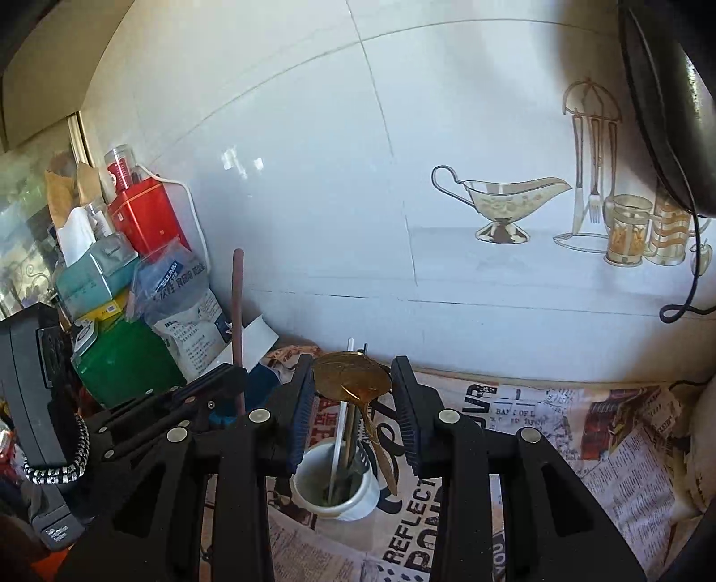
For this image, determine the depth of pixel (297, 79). 8.5 in
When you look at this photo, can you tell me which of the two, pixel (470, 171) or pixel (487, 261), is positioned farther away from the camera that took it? Pixel (487, 261)
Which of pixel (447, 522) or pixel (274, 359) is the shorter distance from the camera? Pixel (447, 522)
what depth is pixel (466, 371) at 14.3 in
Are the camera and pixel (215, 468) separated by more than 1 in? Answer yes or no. Yes
